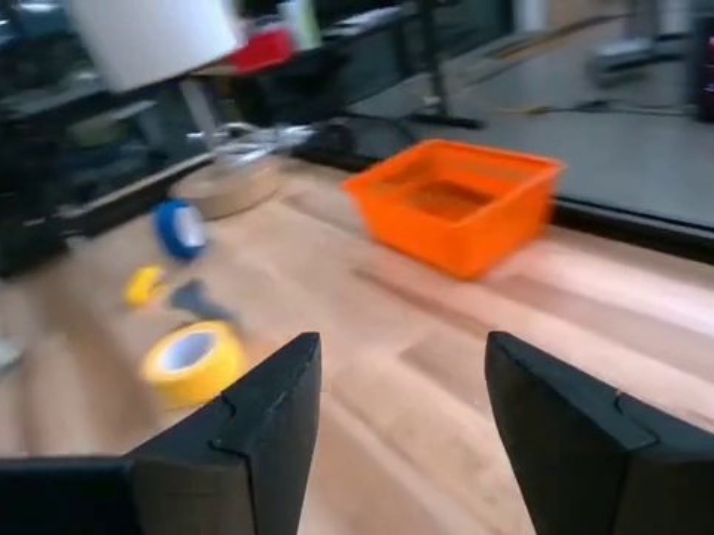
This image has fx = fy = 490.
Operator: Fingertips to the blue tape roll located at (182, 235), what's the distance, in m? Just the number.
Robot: 0.435
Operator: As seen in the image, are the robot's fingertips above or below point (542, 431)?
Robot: above
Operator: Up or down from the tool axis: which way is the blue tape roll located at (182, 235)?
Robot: down
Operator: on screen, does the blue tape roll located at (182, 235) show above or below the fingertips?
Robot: above
